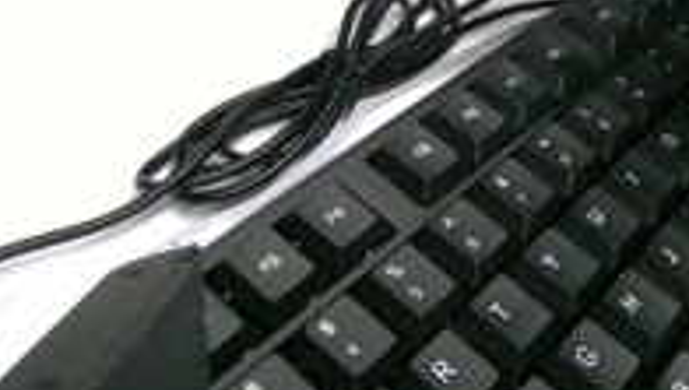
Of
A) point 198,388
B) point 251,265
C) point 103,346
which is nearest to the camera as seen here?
point 103,346

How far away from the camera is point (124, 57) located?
22.4 cm

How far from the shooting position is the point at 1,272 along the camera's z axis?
0.568 feet

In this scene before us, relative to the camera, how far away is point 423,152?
0.18 metres

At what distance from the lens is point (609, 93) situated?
0.20 m

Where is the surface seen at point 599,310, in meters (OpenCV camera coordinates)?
(0.055, 0.025, 0.159)

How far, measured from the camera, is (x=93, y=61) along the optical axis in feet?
0.73

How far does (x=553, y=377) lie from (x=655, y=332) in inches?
1.05

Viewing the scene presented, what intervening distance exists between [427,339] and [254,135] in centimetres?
8.0

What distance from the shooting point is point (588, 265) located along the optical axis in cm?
16.4

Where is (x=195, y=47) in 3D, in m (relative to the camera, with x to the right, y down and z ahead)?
(-0.043, -0.043, 0.230)

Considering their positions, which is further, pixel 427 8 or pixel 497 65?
pixel 427 8

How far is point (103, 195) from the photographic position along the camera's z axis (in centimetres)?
19.1

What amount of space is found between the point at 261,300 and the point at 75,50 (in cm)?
11.2

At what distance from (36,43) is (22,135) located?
3.6 centimetres

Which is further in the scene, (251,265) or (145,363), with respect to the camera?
(251,265)

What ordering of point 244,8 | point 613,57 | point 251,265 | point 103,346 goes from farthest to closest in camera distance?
point 244,8, point 613,57, point 251,265, point 103,346

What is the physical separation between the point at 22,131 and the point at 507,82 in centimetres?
12.5

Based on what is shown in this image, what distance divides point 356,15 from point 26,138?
0.330 ft

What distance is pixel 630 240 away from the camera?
0.565ft

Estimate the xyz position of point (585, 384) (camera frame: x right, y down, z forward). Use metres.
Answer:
(0.048, 0.038, 0.147)

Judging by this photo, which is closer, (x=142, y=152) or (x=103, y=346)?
(x=103, y=346)

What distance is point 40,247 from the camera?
0.17 metres
